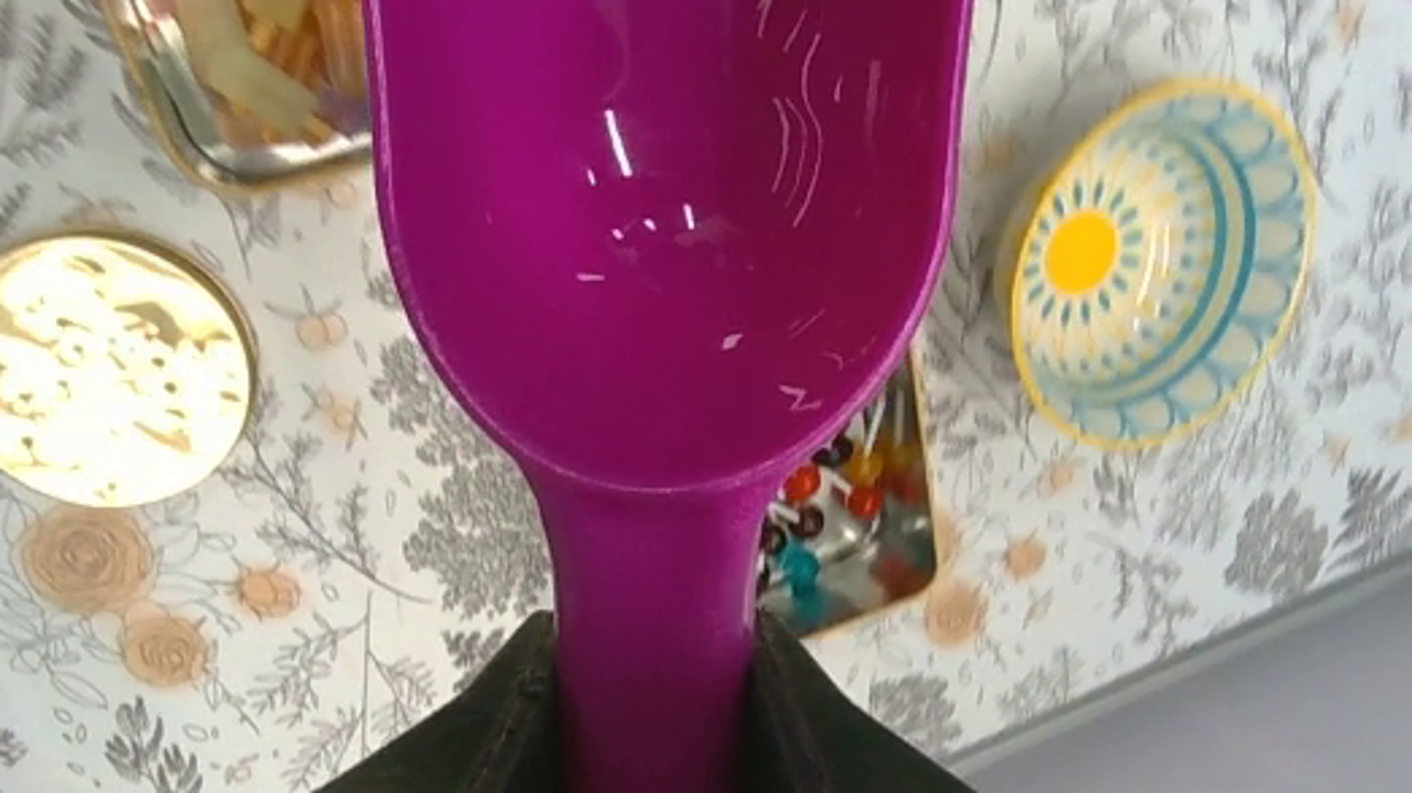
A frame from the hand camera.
### To pick up the small patterned bowl @ x=1148, y=298, how wide is it across? I need it in millimeters. A rough figure will do. Leave out the unit.
122

### Depth to the stiff purple plastic scoop @ x=670, y=63, please. I need it in millimeters. A rough figure will do. Leave out the unit.
112

